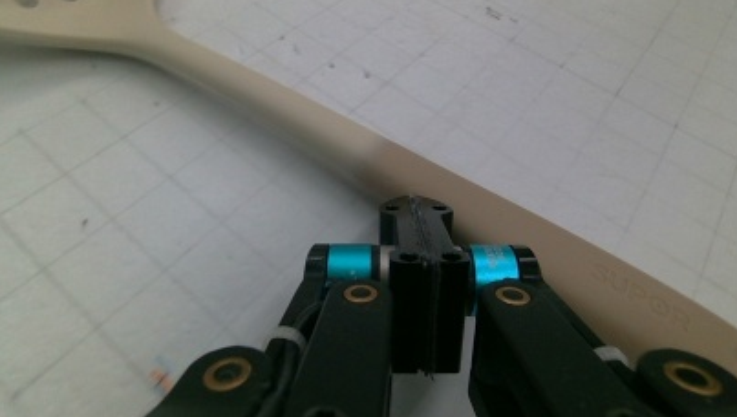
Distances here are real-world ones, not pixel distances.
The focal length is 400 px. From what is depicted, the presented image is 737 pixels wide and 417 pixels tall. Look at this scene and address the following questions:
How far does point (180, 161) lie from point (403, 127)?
0.242 ft

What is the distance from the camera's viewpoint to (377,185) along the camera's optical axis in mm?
110

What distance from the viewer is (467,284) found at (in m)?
0.07

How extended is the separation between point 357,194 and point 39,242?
88 mm

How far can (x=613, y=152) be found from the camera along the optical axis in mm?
140

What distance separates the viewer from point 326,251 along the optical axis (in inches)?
3.19

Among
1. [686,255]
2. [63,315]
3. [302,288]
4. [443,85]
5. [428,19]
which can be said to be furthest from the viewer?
[428,19]

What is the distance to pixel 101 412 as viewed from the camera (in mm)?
88

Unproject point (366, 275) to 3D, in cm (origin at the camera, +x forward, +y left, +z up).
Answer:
(7.9, 0.0, -1.3)

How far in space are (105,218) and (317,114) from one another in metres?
0.07

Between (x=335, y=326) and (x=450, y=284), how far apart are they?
0.03 m

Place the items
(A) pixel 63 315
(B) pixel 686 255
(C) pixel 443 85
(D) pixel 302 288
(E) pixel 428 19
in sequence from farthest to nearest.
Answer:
(E) pixel 428 19 > (C) pixel 443 85 > (B) pixel 686 255 > (A) pixel 63 315 > (D) pixel 302 288

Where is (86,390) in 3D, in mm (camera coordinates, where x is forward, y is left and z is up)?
(90, 64, -42)

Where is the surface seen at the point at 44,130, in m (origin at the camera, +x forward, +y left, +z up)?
(0.128, 0.104, 0.025)

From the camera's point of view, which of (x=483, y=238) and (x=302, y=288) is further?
(x=483, y=238)

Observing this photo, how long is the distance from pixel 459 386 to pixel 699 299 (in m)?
0.08

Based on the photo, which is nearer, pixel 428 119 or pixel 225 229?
pixel 225 229

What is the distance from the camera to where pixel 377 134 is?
5.01 inches

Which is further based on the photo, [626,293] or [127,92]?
[127,92]

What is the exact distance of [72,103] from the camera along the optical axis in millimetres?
134

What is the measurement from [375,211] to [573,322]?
0.06 meters

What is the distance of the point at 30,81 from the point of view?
138 mm

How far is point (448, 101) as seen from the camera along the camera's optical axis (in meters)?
0.15
